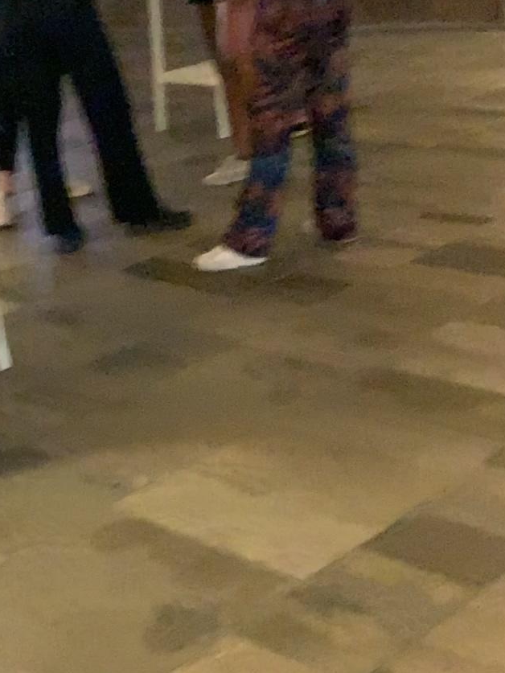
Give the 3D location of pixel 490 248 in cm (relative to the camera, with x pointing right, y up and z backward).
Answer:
(81, 30, -453)

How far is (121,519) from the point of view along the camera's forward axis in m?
2.94

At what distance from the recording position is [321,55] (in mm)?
4552

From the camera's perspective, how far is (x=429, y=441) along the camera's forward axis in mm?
3211

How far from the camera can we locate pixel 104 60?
4.93 m

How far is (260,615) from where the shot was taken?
2.52m

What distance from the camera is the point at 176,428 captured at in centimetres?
339

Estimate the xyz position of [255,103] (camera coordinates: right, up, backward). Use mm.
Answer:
(5, 807, -4590)

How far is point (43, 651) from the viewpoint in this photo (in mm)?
2447

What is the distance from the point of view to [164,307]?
4.29m

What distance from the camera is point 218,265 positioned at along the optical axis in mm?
4517
